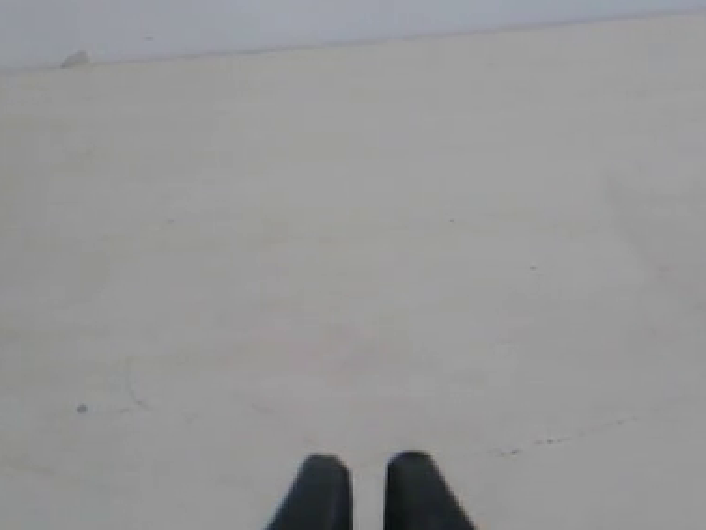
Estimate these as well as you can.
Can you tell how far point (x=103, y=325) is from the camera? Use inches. Depth: 17.1in.
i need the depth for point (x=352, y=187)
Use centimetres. Close to 51.3cm.
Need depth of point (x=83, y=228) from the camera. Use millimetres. Depth: 508mm.
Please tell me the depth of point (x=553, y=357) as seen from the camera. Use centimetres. 38.3cm from the camera.
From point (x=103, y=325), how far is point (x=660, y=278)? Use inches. roughly 10.2in
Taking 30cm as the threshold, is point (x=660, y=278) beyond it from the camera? Yes
